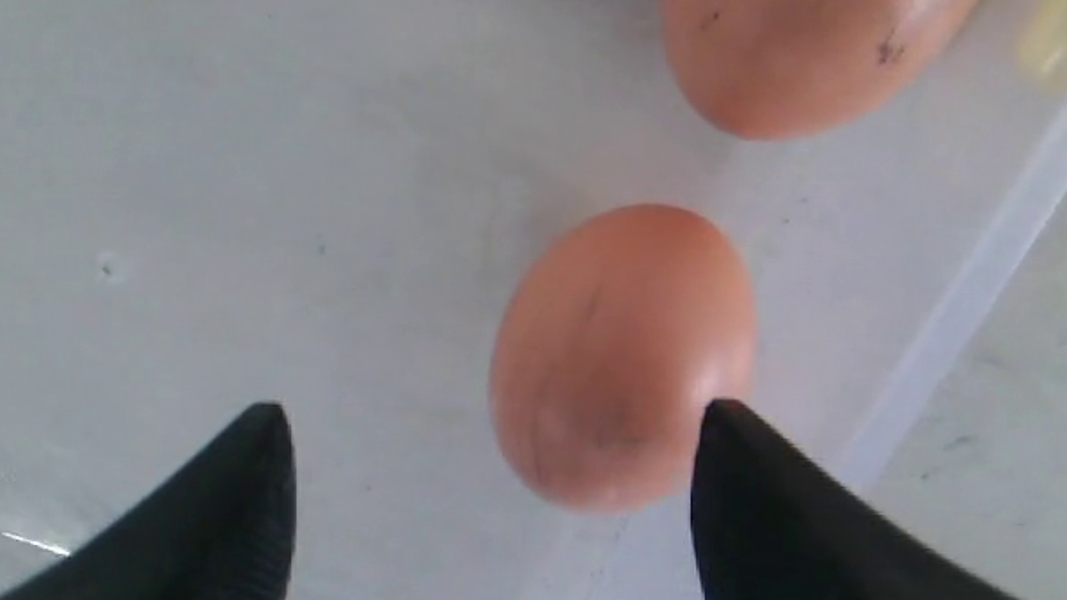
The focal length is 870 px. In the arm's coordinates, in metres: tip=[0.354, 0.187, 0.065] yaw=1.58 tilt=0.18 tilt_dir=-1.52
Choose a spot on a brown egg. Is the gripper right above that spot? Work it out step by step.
Brown egg: at (627, 331)
Going straight down, the gripper lands at: (516, 379)
Gap right in the image ≈ 0.017 m
Gap up in the image ≈ 0.013 m
Image right, in the arm's axes = (cos(yaw), sin(yaw)) = (cos(1.58), sin(1.58)) = (-0.009, 1.000)
Image up, in the arm's axes = (-sin(yaw), cos(yaw)) = (-1.000, -0.009)
Move = gap right × image right + gap up × image up = 0.017 × (-0.009, 1.000) + 0.013 × (-1.000, -0.009) = (-0.013, 0.017) m
Goal = tip + move = (0.354, 0.187) + (-0.013, 0.017) = (0.341, 0.204) m
Length of the move = √((-0.013)² + 0.017²) = 0.021 m
Lined up (within 0.02 m)? 0.021 ≥ 0.02, so no
